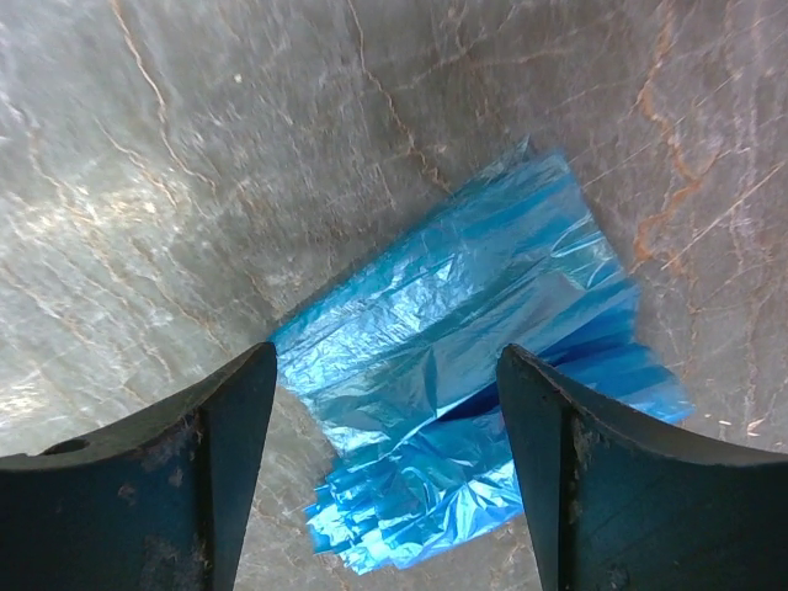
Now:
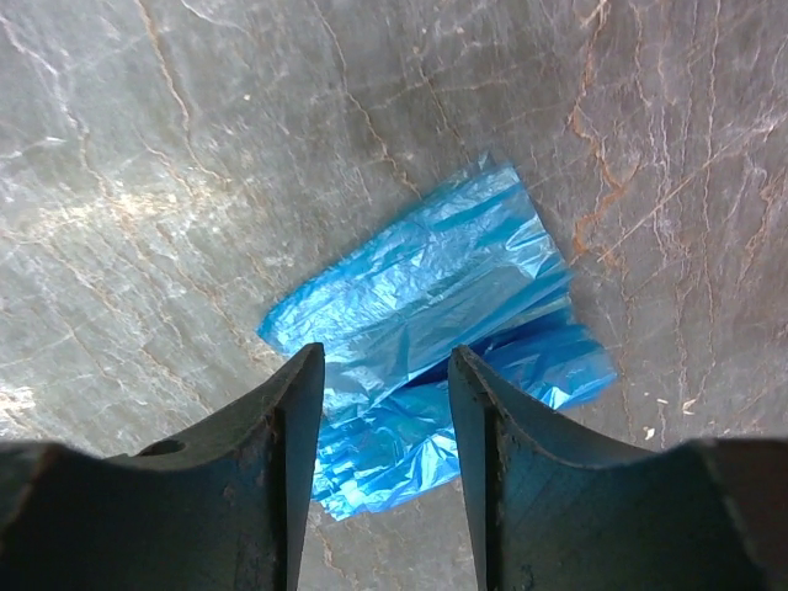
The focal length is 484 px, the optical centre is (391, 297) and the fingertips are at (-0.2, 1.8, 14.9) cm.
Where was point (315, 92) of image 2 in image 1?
[325, 70]
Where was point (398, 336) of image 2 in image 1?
[423, 364]
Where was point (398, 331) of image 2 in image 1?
[423, 358]
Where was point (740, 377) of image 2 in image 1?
out of view
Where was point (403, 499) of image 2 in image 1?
[435, 552]
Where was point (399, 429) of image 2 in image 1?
[430, 471]
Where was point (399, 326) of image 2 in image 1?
[424, 352]
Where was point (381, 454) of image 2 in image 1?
[409, 500]
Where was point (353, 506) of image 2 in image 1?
[377, 560]
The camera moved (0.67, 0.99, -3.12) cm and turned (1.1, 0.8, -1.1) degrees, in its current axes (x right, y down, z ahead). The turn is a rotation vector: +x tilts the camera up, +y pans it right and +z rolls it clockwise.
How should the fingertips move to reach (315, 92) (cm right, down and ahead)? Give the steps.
Match in image 1: (325, 70)
Lens distortion: small, but the shift is too small to rely on once the turn is undone
Depth by eye ≈ 15.1 cm
Right of the camera = (x - centre x) * depth / focal length = (315 - 391) * 15.1 / 484 = -2.4 cm
Down from the camera = (y - centre y) * depth / focal length = (92 - 297) * 15.1 / 484 = -6.4 cm
From the fingertips = (right, down, depth) - fingertips = (-2.4, -6.4, 15.1) - (-0.2, 1.8, 14.9) = (-2.2, -8.2, 0.2) cm
Between the fingers? no
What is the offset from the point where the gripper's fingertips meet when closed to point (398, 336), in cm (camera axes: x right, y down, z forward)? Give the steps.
Match in image 1: (423, 364)
Lens distortion: small
With the camera's turn undone = (423, 364) rotated by (-1.1, -0.8, 1.1) degrees = (415, 374)
Parallax in y = 374 - 336 = 38 px
Pixels from centre = 374 - 297 = 77 px
Depth = (focal length * move down - pixels from centre * move ahead) / parallax = (484 * 0.99 - 77 * (-3.12)) / 38 = (479.16 - (-240.24)) / 38 = 719.4 / 38 = 18.9 cm
Right of the camera = (x - centre x) * depth / focal length = (398 - 391) * 18.9 / 484 = 0.3 cm
Down from the camera = (y - centre y) * depth / focal length = (336 - 297) * 18.9 / 484 = 1.5 cm
From the fingertips = (right, down, depth) - fingertips = (0.3, 1.5, 18.9) - (-0.2, 1.8, 14.9) = (0.5, -0.3, 4.0) cm
Between the fingers? no
